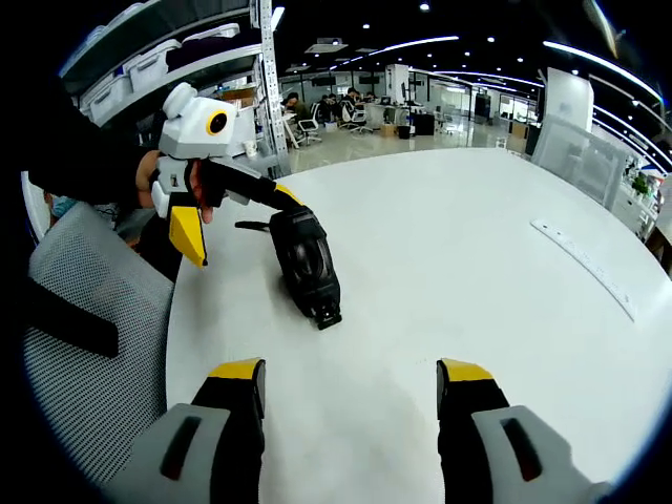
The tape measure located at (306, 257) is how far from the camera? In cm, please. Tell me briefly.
The range from the camera to the tape measure located at (306, 257) is 18.0 centimetres.
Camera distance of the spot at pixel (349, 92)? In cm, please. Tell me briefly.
From where the picture was taken, the spot at pixel (349, 92) is about 473.1 centimetres away.
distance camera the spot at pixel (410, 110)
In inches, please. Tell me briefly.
Seen from the camera, the spot at pixel (410, 110) lies at a depth of 150.7 inches.
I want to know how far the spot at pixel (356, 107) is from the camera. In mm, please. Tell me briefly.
From the viewpoint of this photo, the spot at pixel (356, 107) is 4474 millimetres away.
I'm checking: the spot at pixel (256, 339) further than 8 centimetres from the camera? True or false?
true
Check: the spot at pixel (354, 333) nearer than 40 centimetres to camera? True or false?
true
